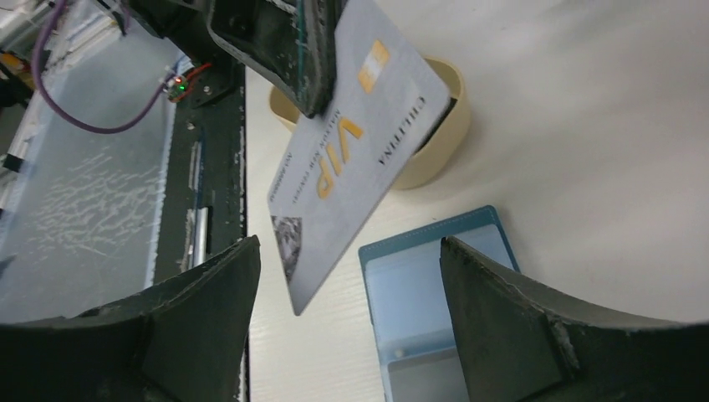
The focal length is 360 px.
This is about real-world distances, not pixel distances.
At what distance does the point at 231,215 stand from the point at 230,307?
10.51 inches

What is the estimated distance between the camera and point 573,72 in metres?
0.271

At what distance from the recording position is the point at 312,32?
4.11 inches

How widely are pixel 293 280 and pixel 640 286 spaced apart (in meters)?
0.197

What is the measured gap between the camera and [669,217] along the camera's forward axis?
0.678ft

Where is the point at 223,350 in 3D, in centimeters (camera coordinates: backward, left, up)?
(-10.5, 3.8, -4.3)

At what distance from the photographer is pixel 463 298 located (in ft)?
0.383

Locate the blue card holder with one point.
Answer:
(435,285)

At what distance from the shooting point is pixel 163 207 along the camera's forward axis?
415mm

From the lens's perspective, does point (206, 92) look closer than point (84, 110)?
Yes

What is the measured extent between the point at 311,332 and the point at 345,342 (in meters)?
0.030

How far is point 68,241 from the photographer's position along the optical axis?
477 mm

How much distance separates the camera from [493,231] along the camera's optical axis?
23.6cm

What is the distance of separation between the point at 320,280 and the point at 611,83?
0.872ft

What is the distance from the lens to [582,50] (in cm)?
27.4

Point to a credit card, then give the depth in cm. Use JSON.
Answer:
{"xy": [351, 141], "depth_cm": 9.5}

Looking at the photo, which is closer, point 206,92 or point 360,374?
point 360,374

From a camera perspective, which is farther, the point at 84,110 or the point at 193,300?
the point at 84,110

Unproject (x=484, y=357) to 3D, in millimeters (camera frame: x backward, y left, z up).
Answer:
(-99, -36, -42)
